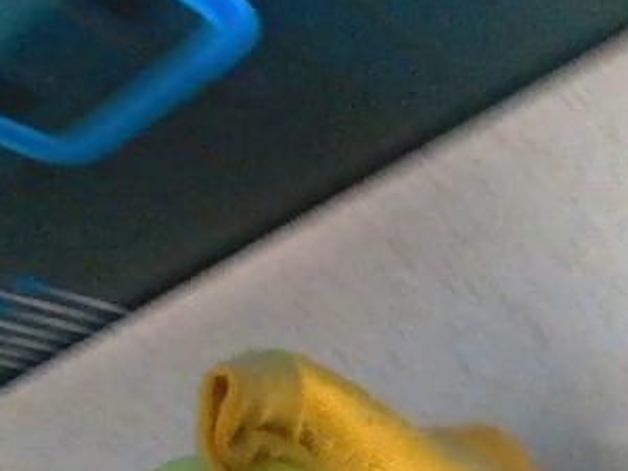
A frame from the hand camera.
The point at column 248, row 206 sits 46 cm from the camera.
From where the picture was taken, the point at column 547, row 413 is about 38 cm away.
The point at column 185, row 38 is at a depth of 33 cm.
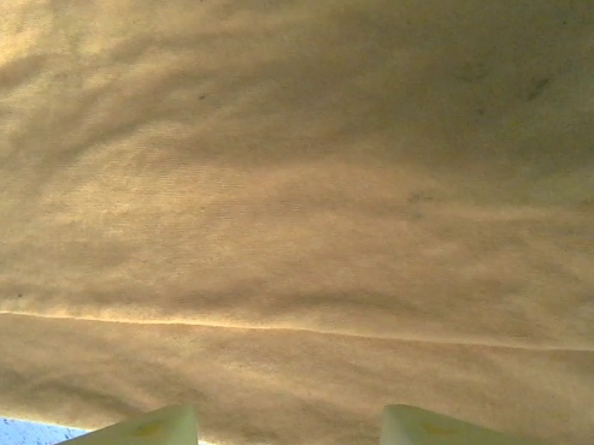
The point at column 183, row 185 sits 16 cm from the camera.
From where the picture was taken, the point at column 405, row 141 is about 14 cm away.
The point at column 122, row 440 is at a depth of 7 cm.
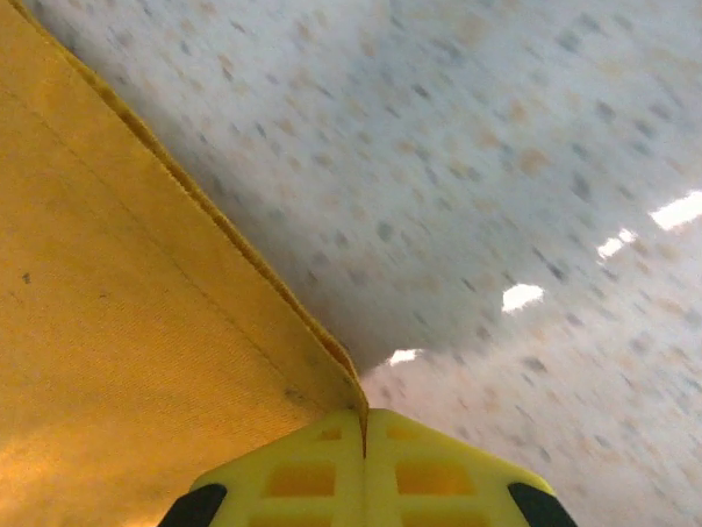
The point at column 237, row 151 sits 9 cm from the camera.
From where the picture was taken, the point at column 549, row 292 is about 9 cm away.
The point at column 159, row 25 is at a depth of 8 cm.
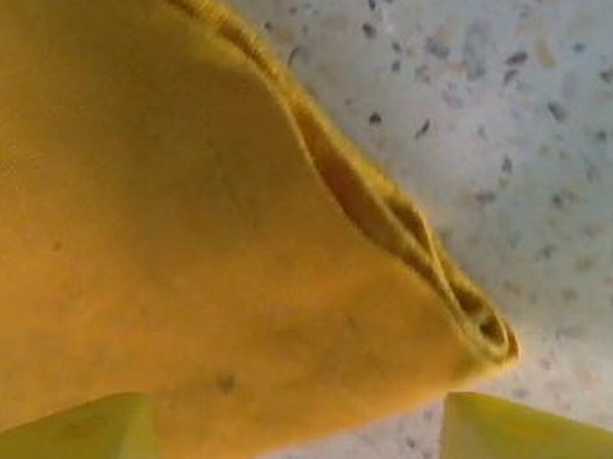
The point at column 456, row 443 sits 9 cm from the camera.
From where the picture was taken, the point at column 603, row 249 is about 9 cm away.
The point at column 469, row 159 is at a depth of 9 cm.
